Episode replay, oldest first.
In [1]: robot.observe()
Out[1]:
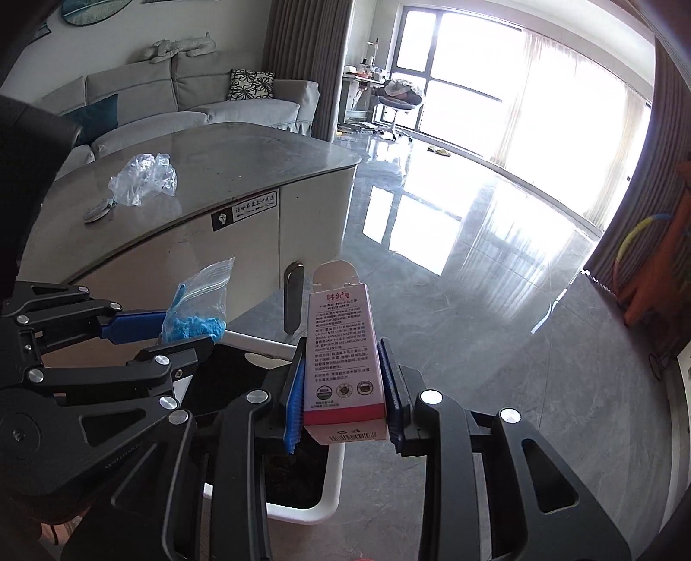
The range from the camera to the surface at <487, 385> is 60.6 cm.
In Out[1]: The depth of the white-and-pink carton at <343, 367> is 9.6 cm.
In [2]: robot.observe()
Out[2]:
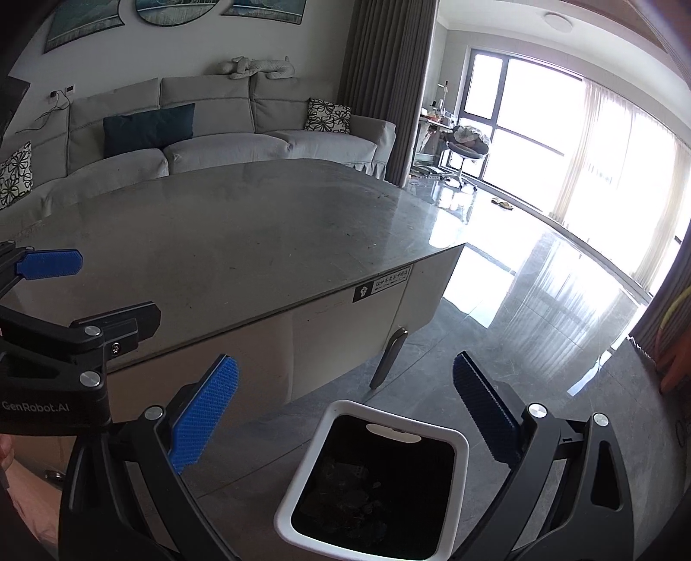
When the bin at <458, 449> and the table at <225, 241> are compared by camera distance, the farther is the table.
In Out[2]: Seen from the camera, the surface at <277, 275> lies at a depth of 31.0 cm.
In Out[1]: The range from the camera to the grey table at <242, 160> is 42.6 cm.
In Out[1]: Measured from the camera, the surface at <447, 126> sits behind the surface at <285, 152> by 254.6 cm.
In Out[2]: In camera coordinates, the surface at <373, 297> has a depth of 35.9 cm.
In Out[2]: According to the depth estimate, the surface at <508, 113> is 257.7 cm from the camera.
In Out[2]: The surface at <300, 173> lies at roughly 70.2 cm from the camera.
